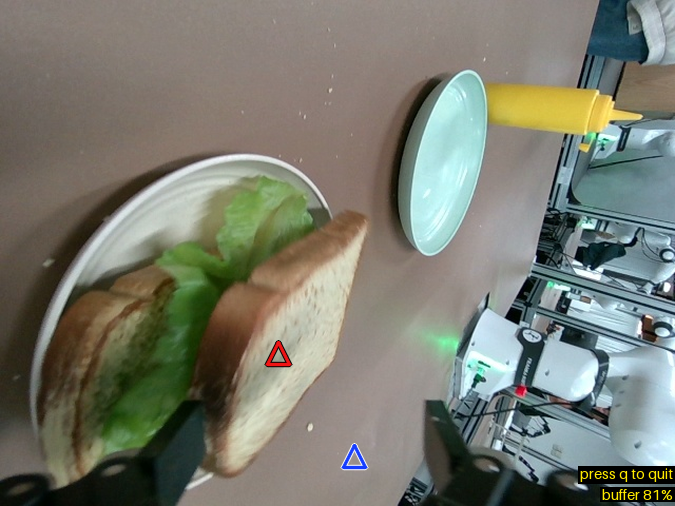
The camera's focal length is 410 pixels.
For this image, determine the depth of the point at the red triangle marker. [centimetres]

19.7 cm

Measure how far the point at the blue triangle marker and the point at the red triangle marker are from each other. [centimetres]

40.9 cm

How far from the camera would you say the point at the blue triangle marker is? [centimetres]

54.0 cm

